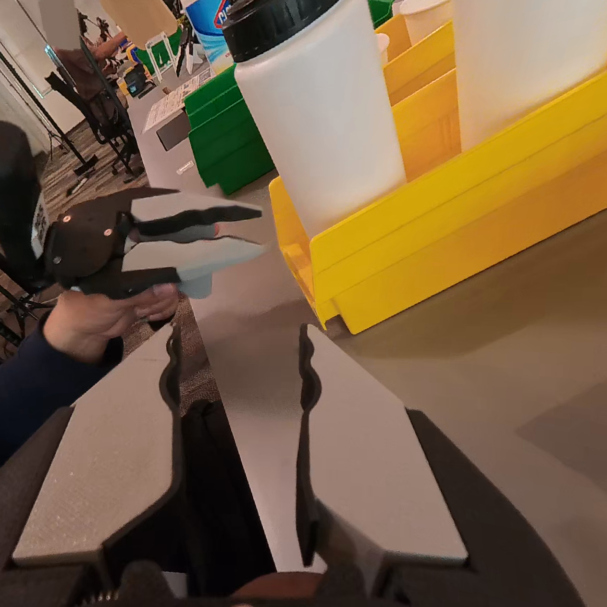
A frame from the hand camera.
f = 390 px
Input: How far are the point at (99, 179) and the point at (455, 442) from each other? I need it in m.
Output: around 5.131 m
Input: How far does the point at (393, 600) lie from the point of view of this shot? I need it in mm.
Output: around 59 mm
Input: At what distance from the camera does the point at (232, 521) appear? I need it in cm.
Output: around 42.4 cm
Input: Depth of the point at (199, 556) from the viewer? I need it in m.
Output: around 0.366 m
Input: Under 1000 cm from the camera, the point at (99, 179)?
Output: yes
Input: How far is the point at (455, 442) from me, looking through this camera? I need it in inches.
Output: around 9.1 in
